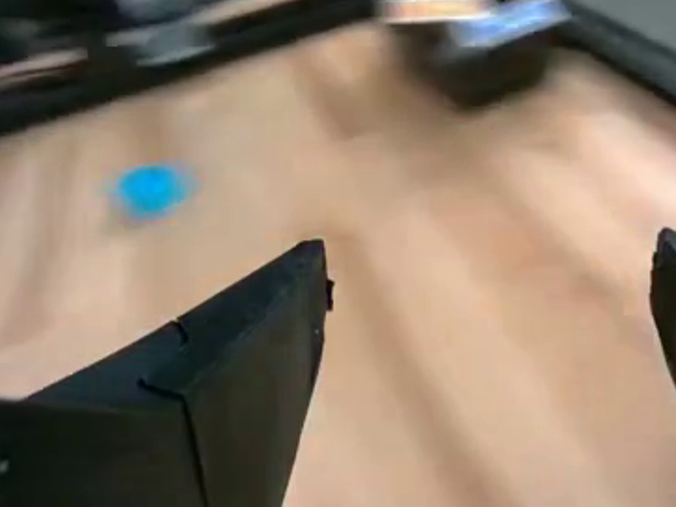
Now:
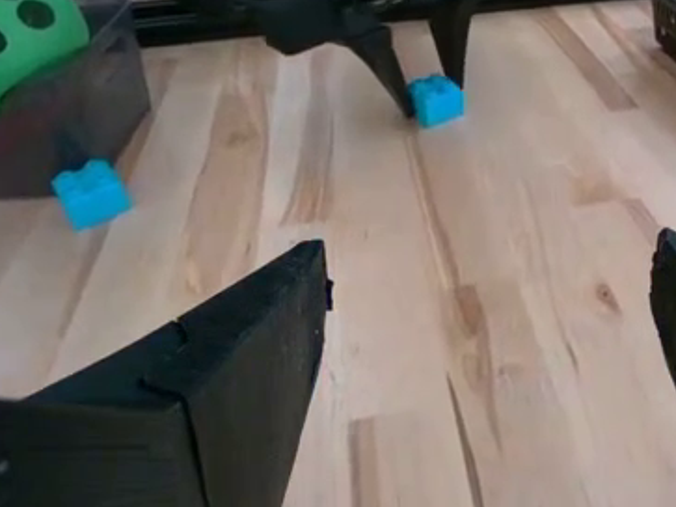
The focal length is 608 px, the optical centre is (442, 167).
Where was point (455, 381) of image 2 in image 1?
hidden
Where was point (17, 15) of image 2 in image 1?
out of view
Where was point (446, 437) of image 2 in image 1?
out of view
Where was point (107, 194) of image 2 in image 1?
out of view
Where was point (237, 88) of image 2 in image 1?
out of view
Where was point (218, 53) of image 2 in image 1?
out of view
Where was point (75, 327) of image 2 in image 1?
out of view
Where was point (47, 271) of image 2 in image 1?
out of view
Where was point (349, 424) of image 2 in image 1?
out of view
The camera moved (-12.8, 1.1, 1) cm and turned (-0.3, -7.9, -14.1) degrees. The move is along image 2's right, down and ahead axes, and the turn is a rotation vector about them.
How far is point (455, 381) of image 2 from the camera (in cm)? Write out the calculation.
Same point in image 1: hidden, so can't triangulate
Depth ≈ 26.2 cm
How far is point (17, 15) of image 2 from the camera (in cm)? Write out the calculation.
Same point in image 1: out of view, so can't triangulate
Depth ≈ 32.0 cm
